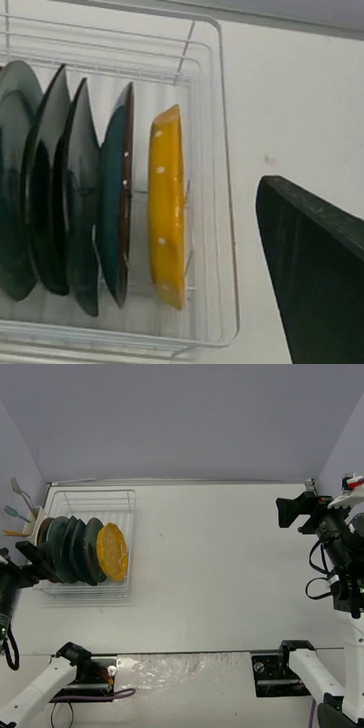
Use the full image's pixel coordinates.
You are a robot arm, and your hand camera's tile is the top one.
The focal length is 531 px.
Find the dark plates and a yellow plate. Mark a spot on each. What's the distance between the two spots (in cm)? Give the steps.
Dark plates: at (11, 183), depth: about 42.8 cm
Yellow plate: at (166, 203), depth: about 41.5 cm
Difference in the image plane: about 12.5 cm
Depth difference = 42.8 - 41.5 = 1.3 cm
Total distance = sqrt(difference in the image plane^2 + depth difference^2) = sqrt(12.5^2 + 1.3^2) = 12.6 cm
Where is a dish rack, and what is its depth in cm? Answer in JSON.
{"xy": [214, 130], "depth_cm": 70.2}
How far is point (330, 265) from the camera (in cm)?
9.9
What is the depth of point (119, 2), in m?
0.839
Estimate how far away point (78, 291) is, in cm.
43.4
